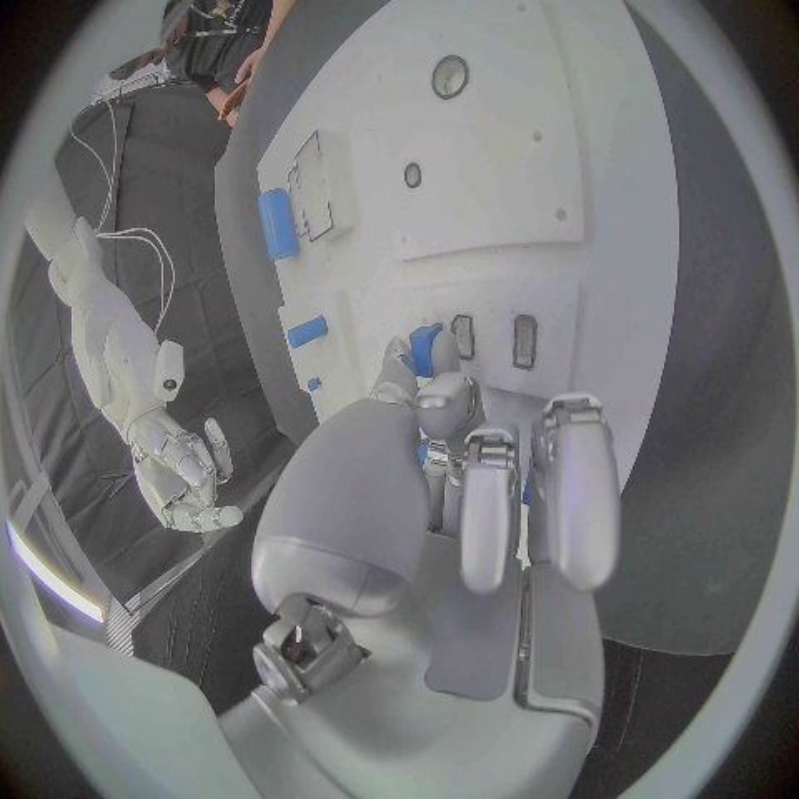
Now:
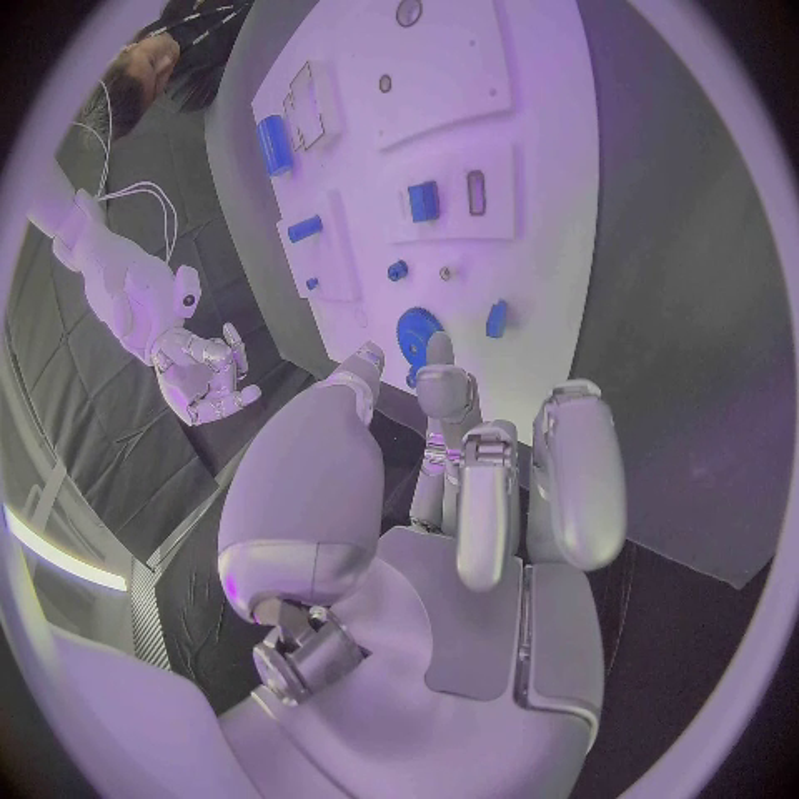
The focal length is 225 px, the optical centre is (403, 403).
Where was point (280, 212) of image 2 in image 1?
[283, 298]
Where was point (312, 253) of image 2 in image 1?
[314, 354]
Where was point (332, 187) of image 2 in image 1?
[340, 287]
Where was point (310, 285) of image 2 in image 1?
[312, 385]
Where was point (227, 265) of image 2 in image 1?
[229, 322]
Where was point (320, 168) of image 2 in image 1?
[327, 262]
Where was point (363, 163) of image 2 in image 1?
[379, 270]
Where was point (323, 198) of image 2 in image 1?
[330, 298]
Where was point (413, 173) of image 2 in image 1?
[443, 299]
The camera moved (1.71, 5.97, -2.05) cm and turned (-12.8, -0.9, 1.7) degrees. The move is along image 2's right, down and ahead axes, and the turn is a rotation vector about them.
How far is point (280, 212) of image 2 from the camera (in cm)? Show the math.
Match in image 1: (283, 298)
Lens distortion: too large to triangulate
Depth by eye ≈ 27.8 cm
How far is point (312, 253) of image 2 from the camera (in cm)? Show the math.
Match in image 1: (314, 354)
Lens distortion: too large to triangulate
Depth by eye ≈ 25.9 cm
